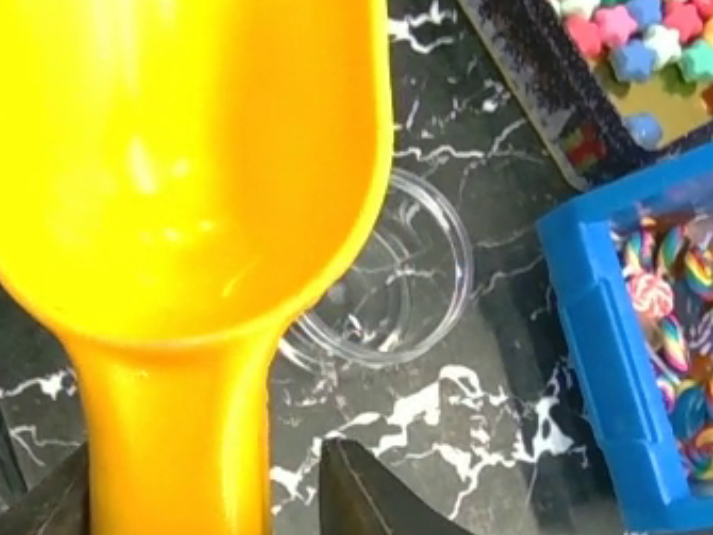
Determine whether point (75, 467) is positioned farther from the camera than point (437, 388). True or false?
False
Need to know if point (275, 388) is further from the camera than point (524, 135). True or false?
False
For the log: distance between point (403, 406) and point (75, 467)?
325mm
